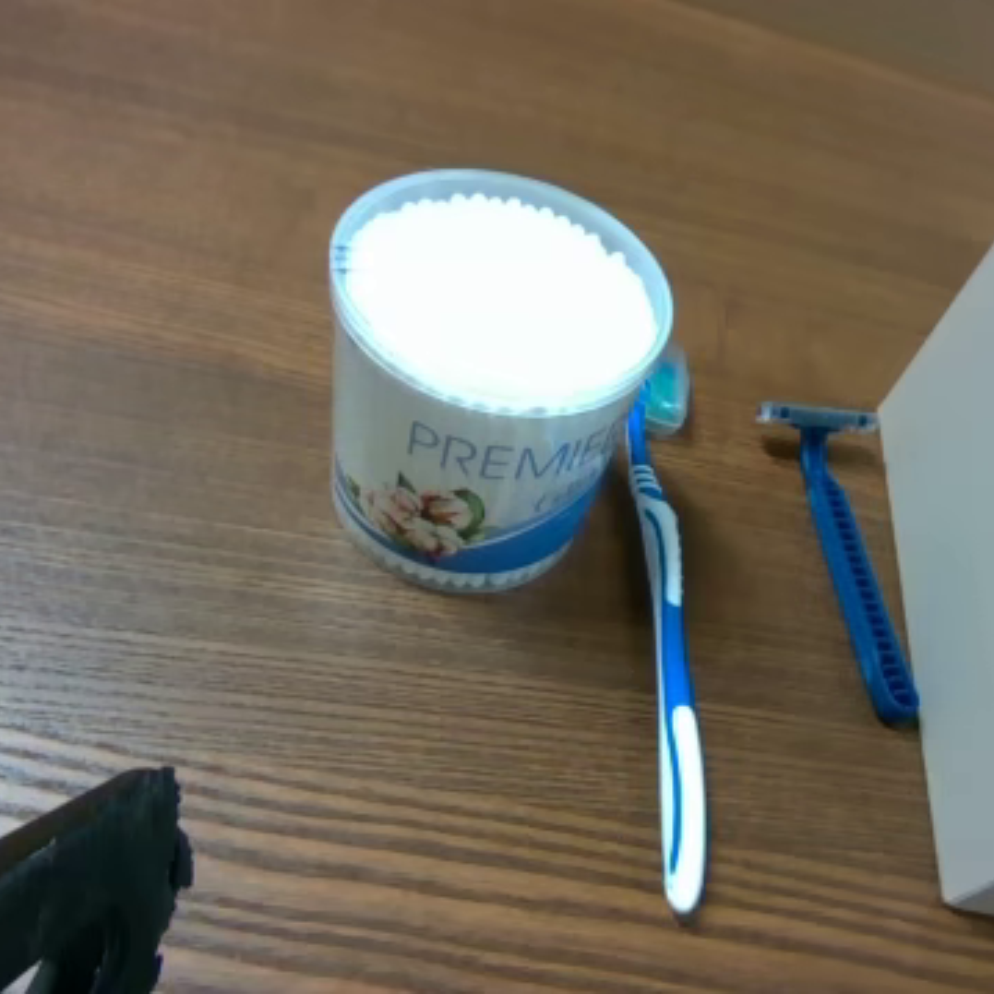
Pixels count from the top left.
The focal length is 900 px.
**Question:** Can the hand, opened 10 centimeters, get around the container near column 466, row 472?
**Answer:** Yep.

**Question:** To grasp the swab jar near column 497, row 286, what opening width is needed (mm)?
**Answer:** Approx. 71 millimeters.

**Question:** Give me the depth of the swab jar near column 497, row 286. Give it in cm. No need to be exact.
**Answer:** Approx. 21 centimeters.

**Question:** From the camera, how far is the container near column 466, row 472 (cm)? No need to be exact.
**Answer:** Approx. 21 centimeters.

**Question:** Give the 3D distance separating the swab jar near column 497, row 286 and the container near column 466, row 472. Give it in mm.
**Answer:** Approx. 44 millimeters.

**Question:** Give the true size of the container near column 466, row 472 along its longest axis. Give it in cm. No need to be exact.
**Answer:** Approx. 11 centimeters.

